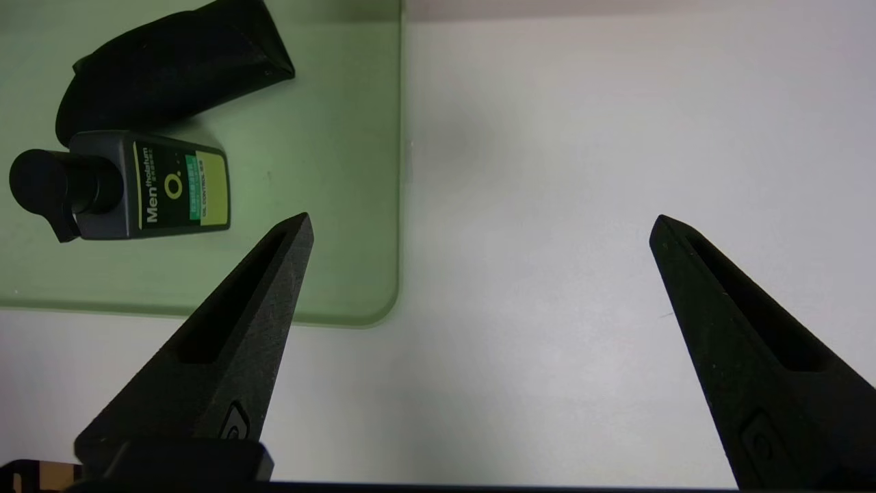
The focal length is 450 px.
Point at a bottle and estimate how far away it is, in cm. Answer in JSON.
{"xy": [135, 185], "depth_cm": 25.2}
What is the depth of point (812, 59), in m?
0.296
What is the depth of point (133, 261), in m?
0.365
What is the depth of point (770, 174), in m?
0.304
